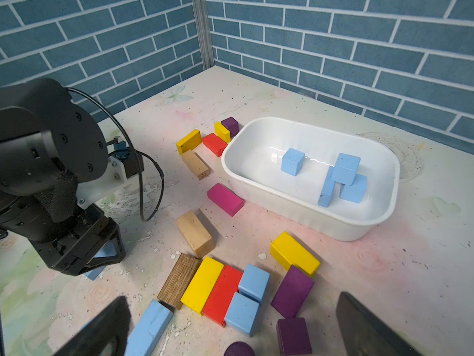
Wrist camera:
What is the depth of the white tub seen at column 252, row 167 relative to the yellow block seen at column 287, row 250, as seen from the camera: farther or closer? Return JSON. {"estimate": "farther"}
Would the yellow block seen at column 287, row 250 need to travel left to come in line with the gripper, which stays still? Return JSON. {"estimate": true}
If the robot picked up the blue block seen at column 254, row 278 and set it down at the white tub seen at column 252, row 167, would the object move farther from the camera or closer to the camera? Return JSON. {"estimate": "farther"}
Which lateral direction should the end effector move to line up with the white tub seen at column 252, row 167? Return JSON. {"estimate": "right"}
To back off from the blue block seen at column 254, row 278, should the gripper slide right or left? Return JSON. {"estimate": "left"}
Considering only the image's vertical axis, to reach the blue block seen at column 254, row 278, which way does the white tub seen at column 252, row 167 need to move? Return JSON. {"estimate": "down"}
